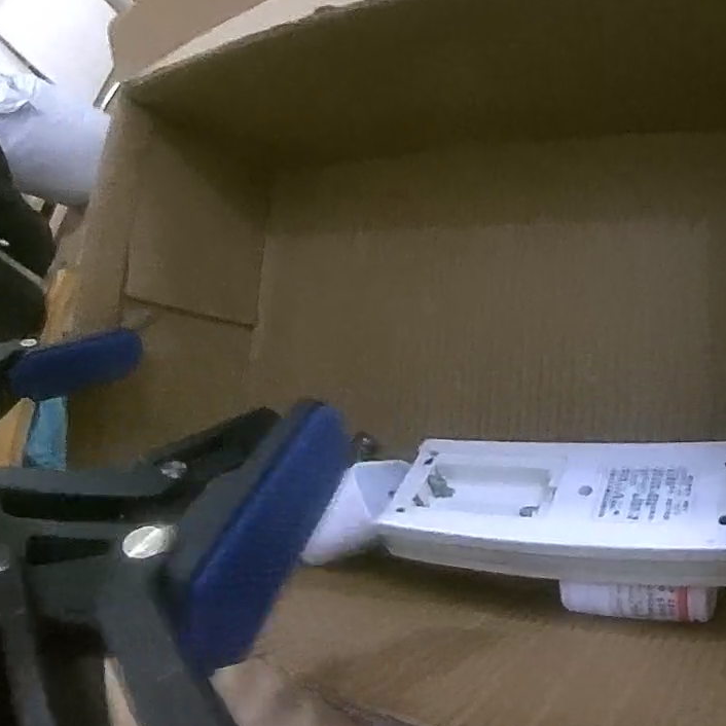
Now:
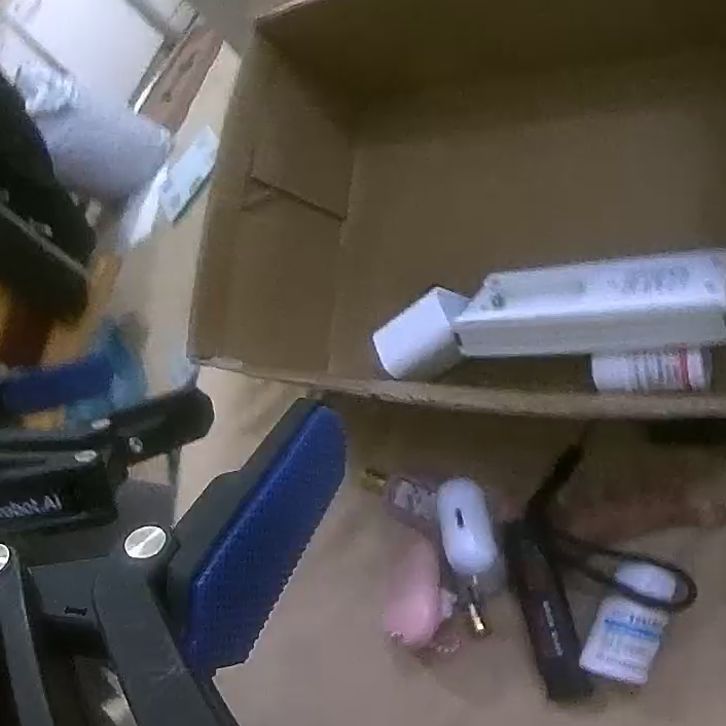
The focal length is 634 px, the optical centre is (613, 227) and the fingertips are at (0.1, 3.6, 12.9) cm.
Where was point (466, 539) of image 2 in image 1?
out of view
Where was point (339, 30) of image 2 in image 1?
[235, 90]
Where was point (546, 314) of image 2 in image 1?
[495, 535]
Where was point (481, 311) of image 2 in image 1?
[413, 506]
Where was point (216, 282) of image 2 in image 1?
[87, 426]
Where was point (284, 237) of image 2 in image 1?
[171, 362]
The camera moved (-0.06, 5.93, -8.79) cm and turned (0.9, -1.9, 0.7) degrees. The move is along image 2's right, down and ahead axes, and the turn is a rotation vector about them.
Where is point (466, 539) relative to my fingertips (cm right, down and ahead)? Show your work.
Match in image 1: out of view, so can't triangulate
Depth: about 21.4 cm
Right of the camera: about -5.6 cm
Down from the camera: about 11.8 cm
From the fingertips = (right, down, depth) - fingertips = (-5.6, 11.8, 21.4) - (0.1, 3.6, 12.9) = (-5.7, 8.2, 8.5) cm
If I closed now, would that point be between the fingertips? no
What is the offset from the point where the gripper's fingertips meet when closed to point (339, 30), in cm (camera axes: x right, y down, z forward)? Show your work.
Match in image 1: (235, 90)
Lens distortion: too large to triangulate
Depth: about 30.2 cm
Right of the camera: about -14.5 cm
Down from the camera: about -10.4 cm
From the fingertips = (right, down, depth) - fingertips = (-14.5, -10.4, 30.2) - (0.1, 3.6, 12.9) = (-14.6, -14.0, 17.3) cm
If I closed now, would that point be between the fingertips? no
